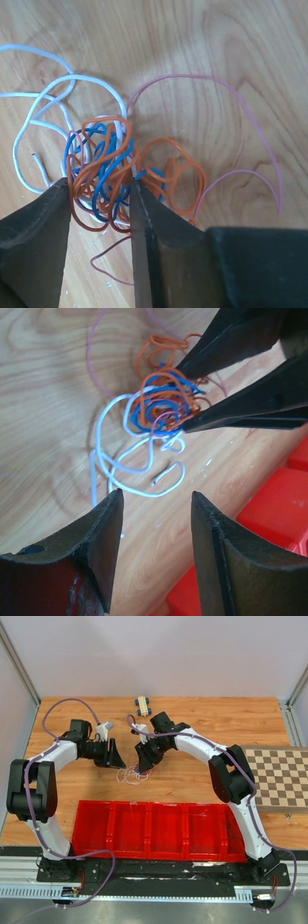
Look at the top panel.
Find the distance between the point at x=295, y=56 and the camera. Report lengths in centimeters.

13.2 cm

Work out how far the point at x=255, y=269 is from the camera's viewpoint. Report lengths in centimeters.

3.4 cm

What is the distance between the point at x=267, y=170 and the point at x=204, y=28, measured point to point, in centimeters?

7.6 cm

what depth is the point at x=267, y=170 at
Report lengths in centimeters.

14.4 cm

